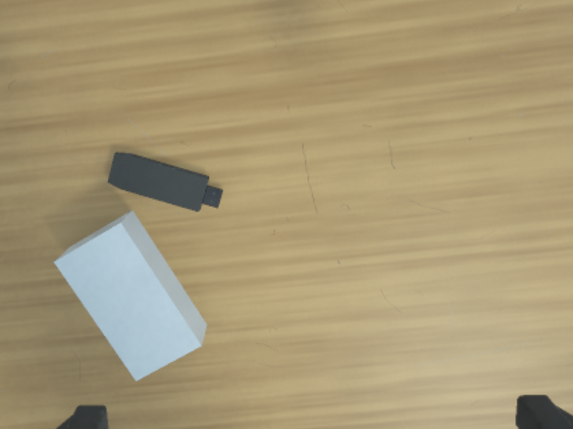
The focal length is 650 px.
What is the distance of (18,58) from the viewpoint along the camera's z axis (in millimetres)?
255

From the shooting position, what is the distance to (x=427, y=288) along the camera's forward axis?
11.08 inches

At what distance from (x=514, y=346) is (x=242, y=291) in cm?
12.1

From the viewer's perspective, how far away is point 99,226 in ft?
0.894

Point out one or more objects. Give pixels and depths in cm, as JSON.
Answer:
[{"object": "plug", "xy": [163, 182], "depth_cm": 26.3}, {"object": "block", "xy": [133, 295], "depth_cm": 25.8}]

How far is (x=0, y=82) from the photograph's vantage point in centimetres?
25.8

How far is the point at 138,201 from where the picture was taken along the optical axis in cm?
27.0

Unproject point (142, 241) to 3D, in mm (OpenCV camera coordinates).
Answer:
(-59, 11, 263)

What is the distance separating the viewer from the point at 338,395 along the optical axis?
293 millimetres

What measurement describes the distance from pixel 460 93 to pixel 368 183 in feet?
0.165

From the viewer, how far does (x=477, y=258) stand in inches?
10.96

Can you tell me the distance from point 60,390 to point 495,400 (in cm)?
19.6

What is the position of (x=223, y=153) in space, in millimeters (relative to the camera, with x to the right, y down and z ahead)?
(-26, -25, 266)

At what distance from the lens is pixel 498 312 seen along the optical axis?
28.4 centimetres

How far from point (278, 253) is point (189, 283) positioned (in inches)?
1.61
